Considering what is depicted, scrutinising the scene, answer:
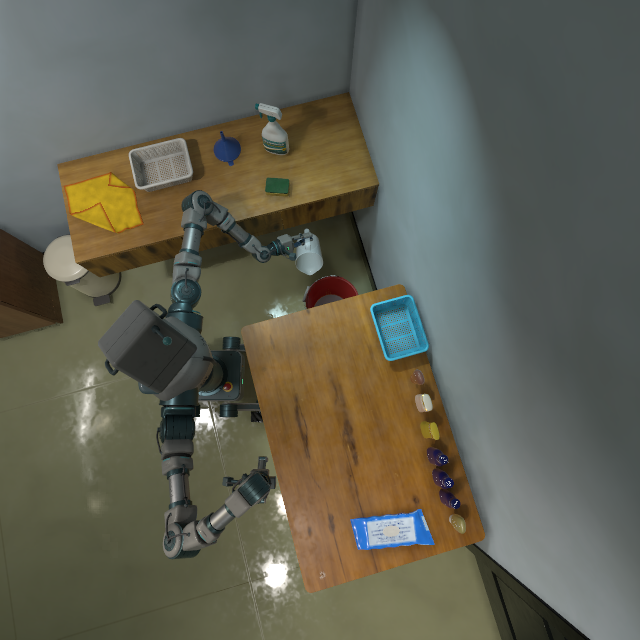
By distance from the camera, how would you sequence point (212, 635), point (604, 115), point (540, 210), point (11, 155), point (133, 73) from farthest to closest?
1. point (212, 635)
2. point (11, 155)
3. point (133, 73)
4. point (540, 210)
5. point (604, 115)

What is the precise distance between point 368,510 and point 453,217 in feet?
3.703

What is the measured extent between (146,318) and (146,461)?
181.3 cm

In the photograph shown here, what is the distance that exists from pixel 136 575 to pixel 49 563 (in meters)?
0.458

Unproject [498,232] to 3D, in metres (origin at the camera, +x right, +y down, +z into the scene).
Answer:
(0.402, -0.197, 1.054)

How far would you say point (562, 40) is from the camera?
69.9 centimetres

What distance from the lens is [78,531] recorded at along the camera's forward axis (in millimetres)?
2456

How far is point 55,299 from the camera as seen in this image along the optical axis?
8.714 feet

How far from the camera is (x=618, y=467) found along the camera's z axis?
0.848 m

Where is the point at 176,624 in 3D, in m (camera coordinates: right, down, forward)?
(-0.726, 1.541, 2.370)

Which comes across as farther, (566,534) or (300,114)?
(300,114)

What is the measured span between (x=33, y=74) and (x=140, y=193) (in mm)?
534

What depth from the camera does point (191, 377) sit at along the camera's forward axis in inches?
60.09

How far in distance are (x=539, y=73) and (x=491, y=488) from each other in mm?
1294

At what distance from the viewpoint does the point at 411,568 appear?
2.423 metres

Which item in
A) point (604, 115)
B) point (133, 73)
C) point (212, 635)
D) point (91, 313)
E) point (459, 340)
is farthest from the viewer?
point (91, 313)

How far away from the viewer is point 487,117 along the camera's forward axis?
967 mm

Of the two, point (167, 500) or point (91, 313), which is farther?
point (91, 313)

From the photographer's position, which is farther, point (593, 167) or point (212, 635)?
point (212, 635)

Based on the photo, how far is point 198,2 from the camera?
143.3cm

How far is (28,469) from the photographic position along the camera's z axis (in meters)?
2.517

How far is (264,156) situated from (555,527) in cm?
166.7

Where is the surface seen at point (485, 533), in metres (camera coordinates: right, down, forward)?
(0.639, 0.824, 1.807)
